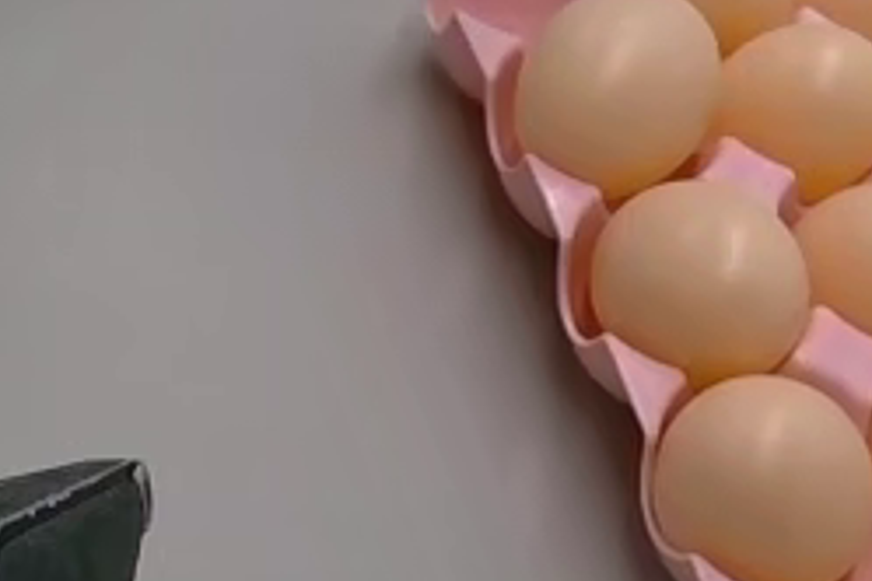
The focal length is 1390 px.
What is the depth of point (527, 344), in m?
0.289
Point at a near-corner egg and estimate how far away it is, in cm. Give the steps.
Pixel: (695, 264)
Endpoints: (610, 222), (800, 333)
Apparent span = √((800 − 610)² + (333 − 222)²) = 220 px
True span ≈ 4.2 cm
Depth = focal length × true span ÷ apparent span = 1390 × 4.2 ÷ 220 = 26.5 cm
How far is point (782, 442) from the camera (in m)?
0.234
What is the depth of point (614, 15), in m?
0.280
